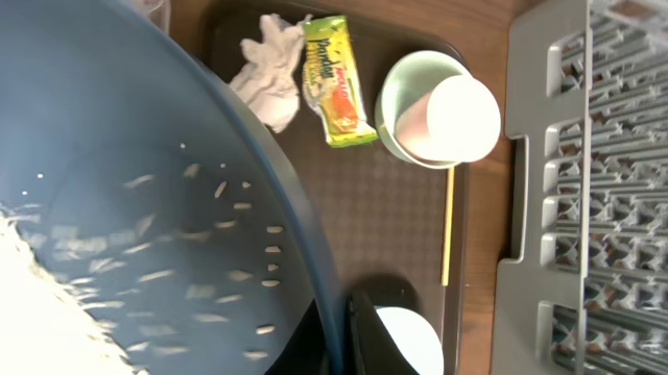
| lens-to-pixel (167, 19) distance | 30.7 cm |
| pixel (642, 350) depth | 41.3 cm |
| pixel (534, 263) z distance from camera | 36.3 cm |
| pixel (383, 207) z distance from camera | 36.6 cm |
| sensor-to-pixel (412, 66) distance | 33.9 cm |
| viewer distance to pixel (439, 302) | 37.9 cm |
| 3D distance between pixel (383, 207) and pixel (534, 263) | 17.4 cm |
